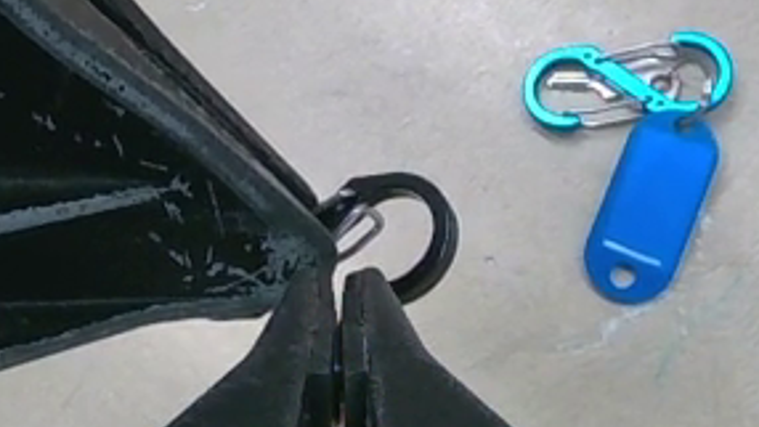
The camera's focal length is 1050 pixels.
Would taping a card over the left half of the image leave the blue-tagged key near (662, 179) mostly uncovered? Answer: yes
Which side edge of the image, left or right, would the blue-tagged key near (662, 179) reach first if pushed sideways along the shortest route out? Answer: right
